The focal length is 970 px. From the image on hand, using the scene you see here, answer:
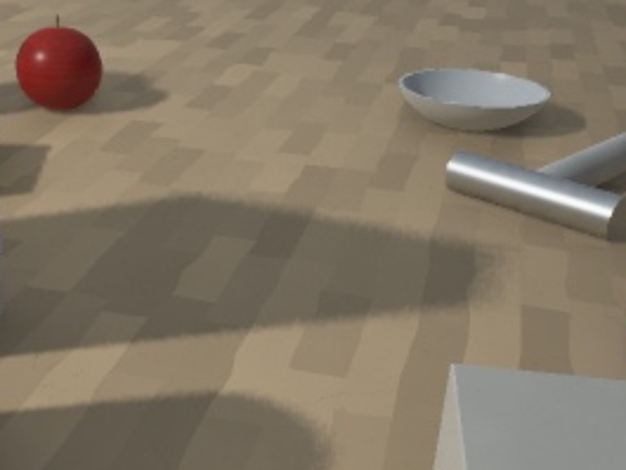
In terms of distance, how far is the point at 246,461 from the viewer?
1.202 feet

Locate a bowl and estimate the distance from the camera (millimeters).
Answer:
[475,93], 851 millimeters

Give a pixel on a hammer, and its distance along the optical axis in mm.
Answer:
(589, 166), 656 mm

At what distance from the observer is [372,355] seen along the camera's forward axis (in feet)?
1.477

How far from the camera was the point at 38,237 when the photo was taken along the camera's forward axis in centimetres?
54.6

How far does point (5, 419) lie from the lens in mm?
378
